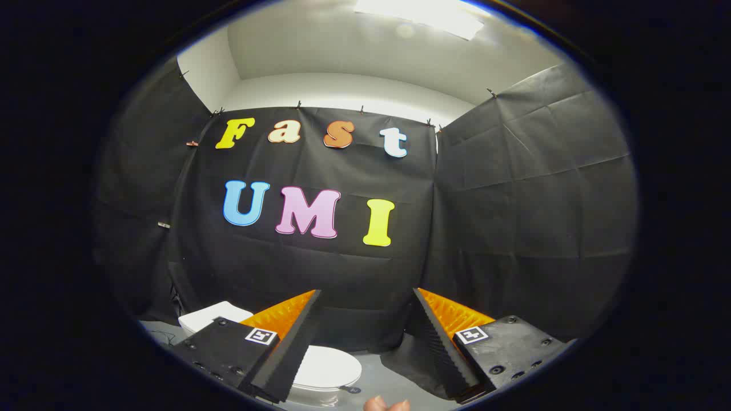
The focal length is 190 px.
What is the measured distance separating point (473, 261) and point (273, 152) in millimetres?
1384

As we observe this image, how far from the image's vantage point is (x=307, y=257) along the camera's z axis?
0.97m

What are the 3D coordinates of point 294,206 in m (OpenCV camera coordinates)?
(-0.437, -0.041, 1.014)

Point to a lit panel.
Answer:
(423,14)

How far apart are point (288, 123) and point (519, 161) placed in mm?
1437

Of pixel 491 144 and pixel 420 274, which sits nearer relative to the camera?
pixel 491 144

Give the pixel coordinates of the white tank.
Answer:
(208, 317)

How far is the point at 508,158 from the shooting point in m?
0.69

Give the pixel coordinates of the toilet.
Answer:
(320, 370)

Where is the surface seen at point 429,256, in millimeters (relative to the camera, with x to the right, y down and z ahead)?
(353, 297, 1063)

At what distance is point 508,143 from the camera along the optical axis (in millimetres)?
682

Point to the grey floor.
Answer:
(388, 377)

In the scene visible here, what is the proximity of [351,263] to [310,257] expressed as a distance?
0.760ft

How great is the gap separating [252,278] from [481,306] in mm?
1226

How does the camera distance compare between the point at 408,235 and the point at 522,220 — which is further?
the point at 408,235

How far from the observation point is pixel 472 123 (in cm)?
92.2

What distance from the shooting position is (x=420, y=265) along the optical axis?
1.08m

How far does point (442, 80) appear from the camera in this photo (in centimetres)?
167.7

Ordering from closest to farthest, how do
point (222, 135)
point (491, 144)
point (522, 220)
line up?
point (522, 220) → point (491, 144) → point (222, 135)

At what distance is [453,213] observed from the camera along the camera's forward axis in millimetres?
1007

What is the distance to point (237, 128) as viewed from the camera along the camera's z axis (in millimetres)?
1018
